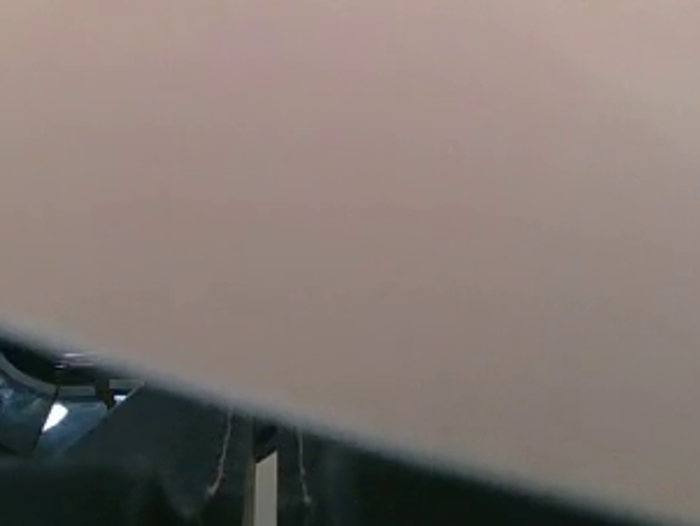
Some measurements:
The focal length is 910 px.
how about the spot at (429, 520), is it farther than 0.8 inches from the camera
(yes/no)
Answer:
yes
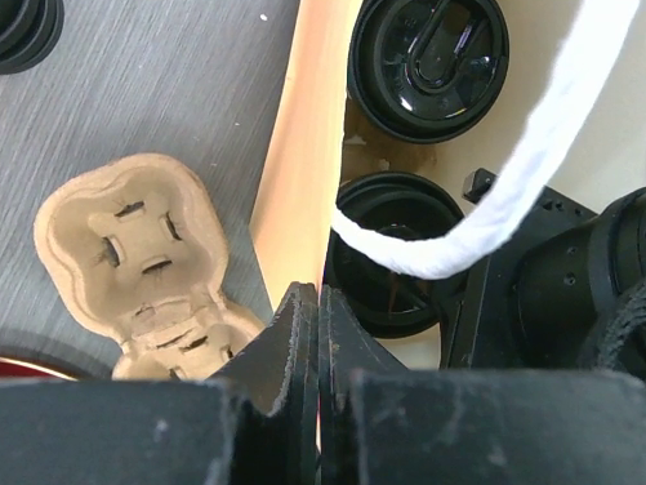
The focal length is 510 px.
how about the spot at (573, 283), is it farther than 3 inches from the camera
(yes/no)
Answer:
yes
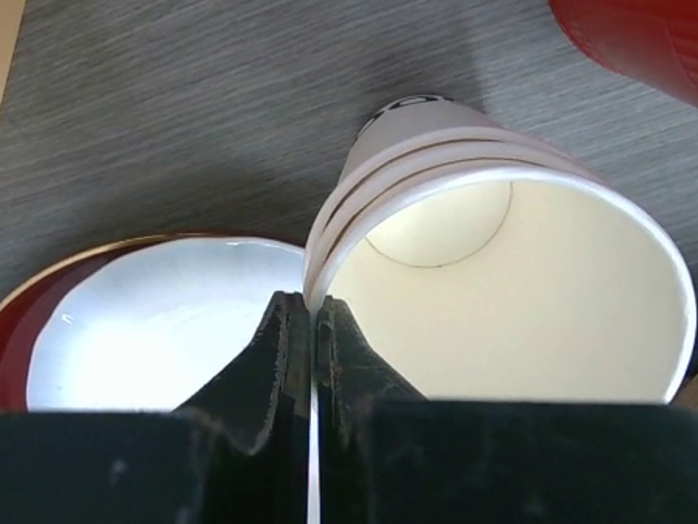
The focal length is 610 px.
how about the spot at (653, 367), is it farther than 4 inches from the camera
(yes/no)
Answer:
yes
